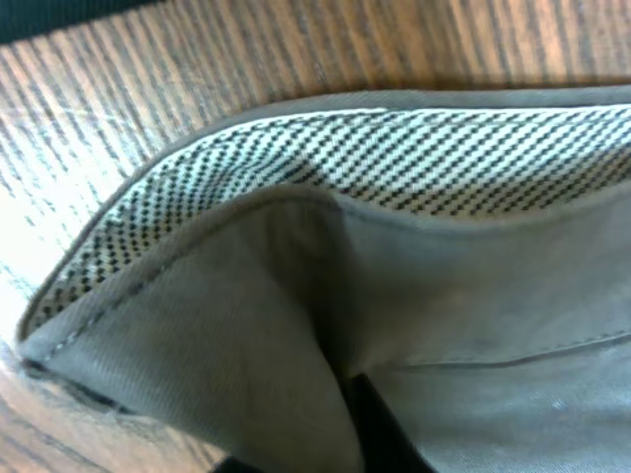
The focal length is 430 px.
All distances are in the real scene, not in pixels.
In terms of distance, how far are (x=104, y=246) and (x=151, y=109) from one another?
0.027m

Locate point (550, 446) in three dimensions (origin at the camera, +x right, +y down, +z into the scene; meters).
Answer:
(0.056, 0.050, 0.099)

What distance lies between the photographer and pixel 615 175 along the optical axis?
77 millimetres

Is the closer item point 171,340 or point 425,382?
point 171,340

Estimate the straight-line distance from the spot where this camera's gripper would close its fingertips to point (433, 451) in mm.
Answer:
31

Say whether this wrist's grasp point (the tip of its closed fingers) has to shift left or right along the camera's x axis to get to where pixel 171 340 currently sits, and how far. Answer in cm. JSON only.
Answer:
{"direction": "left", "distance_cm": 2.6}

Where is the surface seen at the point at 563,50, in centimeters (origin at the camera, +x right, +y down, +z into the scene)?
(4.4, -3.3, 7.3)

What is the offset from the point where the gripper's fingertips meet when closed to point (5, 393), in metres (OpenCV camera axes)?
(-0.074, 0.003, 0.006)

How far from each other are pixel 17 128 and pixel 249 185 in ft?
0.148

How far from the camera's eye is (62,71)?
3.07 inches

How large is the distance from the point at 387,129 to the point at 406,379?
0.175 feet

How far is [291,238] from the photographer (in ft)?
0.270

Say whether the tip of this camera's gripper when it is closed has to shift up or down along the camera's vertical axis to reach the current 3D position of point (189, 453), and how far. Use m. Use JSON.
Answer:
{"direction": "down", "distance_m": 0.018}

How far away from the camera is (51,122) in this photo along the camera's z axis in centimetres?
8.1

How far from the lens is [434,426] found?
0.096 metres

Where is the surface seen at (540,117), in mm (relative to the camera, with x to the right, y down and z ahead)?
(40, -21, 75)

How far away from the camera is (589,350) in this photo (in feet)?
0.295

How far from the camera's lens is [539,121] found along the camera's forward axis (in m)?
0.075

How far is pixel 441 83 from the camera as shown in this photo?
76 mm

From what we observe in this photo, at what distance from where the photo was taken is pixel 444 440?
9.8 cm

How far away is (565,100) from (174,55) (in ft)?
0.230
